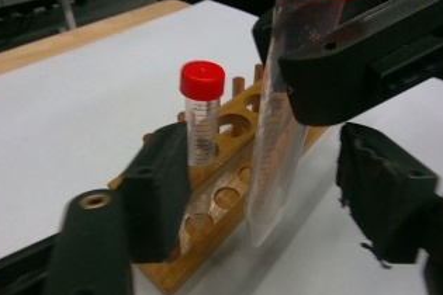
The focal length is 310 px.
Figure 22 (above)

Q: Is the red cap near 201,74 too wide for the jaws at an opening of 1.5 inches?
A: No.
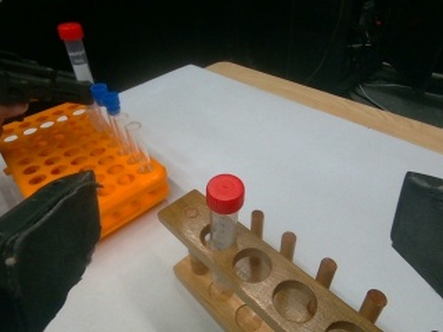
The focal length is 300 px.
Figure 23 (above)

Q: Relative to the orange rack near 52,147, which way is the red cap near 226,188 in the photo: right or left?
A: Right.
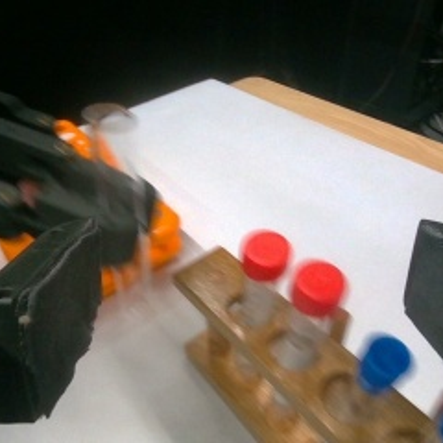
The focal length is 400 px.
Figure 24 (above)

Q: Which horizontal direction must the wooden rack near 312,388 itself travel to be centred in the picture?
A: Left.
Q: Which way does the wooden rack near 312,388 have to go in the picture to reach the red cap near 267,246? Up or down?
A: Up.
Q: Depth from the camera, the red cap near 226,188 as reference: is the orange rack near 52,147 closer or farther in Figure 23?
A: Farther.
